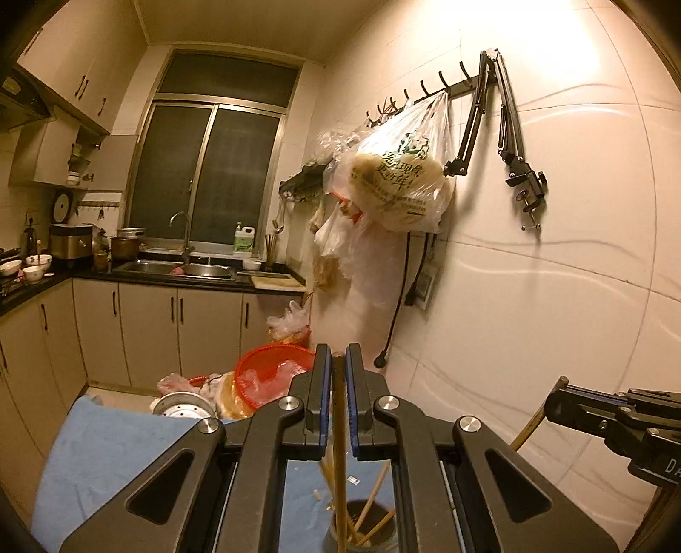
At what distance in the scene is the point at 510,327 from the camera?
38.6 centimetres

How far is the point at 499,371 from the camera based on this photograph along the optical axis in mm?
394

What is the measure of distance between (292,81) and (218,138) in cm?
78.2

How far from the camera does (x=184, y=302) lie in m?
1.199

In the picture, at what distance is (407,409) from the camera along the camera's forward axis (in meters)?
0.074

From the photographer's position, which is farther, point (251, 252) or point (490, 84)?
point (251, 252)

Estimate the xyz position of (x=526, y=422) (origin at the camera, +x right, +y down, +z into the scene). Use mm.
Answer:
(322, 240, 316)

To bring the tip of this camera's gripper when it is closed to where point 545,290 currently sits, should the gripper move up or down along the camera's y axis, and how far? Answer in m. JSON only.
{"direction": "up", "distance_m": 0.023}

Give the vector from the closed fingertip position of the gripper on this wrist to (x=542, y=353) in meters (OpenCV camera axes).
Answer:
(0.332, 0.080, 0.188)

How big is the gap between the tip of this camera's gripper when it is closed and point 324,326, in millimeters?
1041

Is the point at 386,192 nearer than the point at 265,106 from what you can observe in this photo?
Yes

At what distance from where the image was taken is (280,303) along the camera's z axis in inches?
55.44

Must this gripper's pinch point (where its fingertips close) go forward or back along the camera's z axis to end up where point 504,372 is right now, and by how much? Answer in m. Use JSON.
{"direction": "forward", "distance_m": 0.253}

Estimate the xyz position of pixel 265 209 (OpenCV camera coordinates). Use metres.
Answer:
(-0.539, -0.538, 1.812)

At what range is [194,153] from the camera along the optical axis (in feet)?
5.067

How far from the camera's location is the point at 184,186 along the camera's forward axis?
1579mm

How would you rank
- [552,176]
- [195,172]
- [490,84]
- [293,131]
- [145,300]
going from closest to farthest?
[552,176]
[490,84]
[145,300]
[195,172]
[293,131]

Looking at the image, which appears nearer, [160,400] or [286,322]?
[160,400]

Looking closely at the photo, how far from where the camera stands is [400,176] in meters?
0.465

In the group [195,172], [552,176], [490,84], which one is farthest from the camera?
[195,172]

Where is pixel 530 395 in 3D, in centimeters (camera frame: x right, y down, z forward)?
(32.4, 19.0, 32.4)

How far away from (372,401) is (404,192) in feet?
1.552

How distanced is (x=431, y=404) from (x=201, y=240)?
71.50 inches

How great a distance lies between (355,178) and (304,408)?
1.688 feet

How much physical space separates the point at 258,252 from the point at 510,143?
1.754 metres

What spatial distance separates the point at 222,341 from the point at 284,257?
74.5 centimetres

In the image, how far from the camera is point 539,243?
341 millimetres
